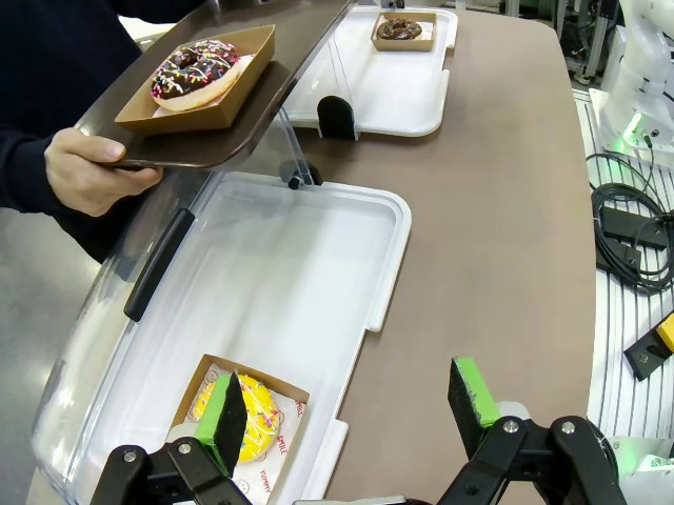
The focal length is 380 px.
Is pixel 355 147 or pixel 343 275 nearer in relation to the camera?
pixel 343 275

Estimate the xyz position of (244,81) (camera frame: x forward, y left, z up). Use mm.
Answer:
(302, 79, 154)

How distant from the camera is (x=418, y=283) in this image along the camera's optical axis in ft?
1.419

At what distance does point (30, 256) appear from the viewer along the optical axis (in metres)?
1.933

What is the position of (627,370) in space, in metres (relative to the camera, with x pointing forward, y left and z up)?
(0.451, -0.454, -0.176)

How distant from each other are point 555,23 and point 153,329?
2270 millimetres

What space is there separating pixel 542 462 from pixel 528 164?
50.6 cm

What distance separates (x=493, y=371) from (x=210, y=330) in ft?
1.073

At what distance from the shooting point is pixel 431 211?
48.0 cm

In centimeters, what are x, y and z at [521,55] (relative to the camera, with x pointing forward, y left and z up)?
(64.0, -38.1, 41.6)

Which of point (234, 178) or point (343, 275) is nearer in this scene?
point (343, 275)

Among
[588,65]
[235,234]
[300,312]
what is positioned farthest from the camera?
[588,65]

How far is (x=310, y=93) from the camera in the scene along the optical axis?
0.641 meters

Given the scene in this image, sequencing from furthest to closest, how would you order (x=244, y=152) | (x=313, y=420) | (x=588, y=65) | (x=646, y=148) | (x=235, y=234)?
1. (x=588, y=65)
2. (x=646, y=148)
3. (x=235, y=234)
4. (x=313, y=420)
5. (x=244, y=152)

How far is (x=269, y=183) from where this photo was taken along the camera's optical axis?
52.2 centimetres

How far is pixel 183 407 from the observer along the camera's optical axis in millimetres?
369

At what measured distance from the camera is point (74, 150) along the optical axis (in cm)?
29.4

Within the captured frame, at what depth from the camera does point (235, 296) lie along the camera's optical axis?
45.6cm

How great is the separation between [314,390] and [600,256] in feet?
1.694

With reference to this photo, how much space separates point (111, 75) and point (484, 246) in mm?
639

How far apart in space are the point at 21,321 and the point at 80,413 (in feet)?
6.553

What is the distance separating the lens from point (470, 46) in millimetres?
670

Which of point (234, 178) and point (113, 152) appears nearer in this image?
point (113, 152)
